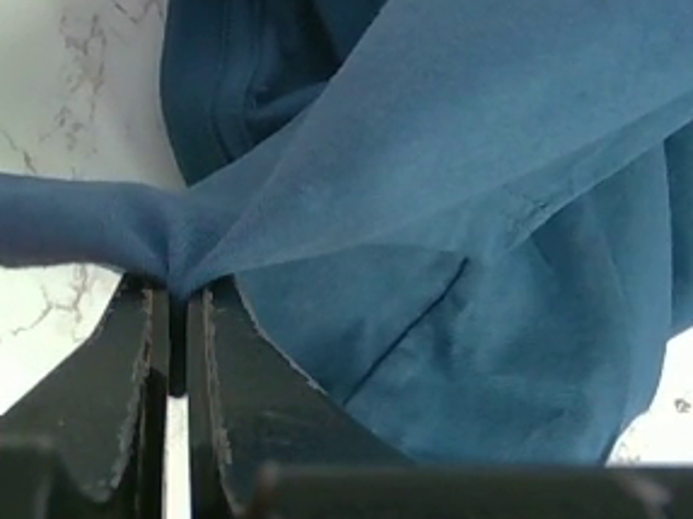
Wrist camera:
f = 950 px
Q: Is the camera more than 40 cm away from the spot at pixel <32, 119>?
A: No.
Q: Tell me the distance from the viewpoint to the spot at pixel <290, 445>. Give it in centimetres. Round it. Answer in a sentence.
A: The distance from the camera to the spot at pixel <290, 445> is 8 cm.
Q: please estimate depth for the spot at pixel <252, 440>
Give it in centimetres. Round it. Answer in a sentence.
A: From the viewpoint of this photo, the spot at pixel <252, 440> is 8 cm away.
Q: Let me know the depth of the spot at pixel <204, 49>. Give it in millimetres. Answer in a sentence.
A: In camera coordinates, the spot at pixel <204, 49> has a depth of 249 mm.
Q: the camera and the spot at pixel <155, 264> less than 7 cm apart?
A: No.
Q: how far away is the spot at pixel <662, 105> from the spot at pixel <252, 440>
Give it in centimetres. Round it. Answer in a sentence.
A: The segment joining the spot at pixel <252, 440> and the spot at pixel <662, 105> has a length of 19 cm.
